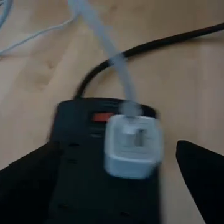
Operator: What's the lateral misalignment of the white charger block seen at column 134, row 146 relative to the jaws, in centimetres?
Robot: right: 1.0 cm
Operator: Along the approach axis only, how far from the fingertips to the white charger block seen at column 134, row 146, in centimetres?
Robot: around 1.0 cm
